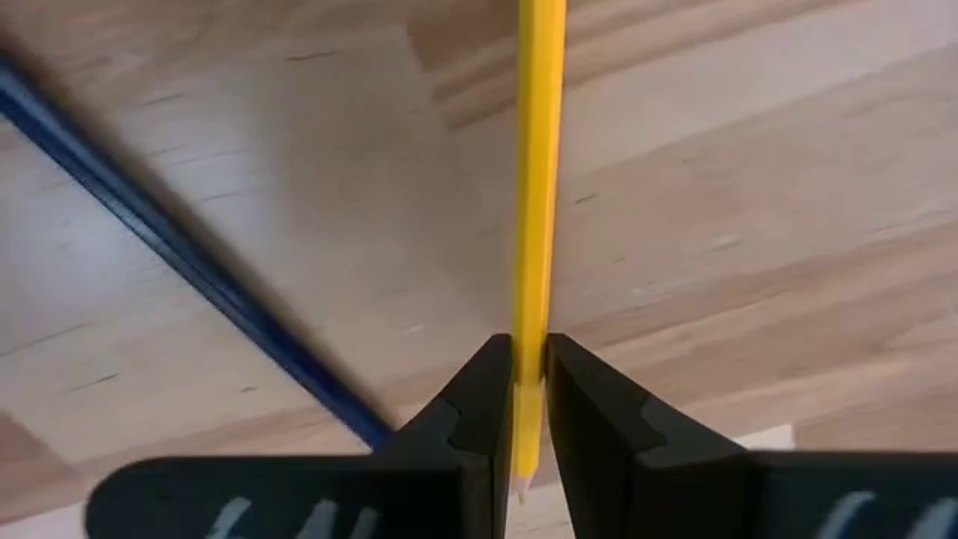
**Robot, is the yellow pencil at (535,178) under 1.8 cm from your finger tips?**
No.

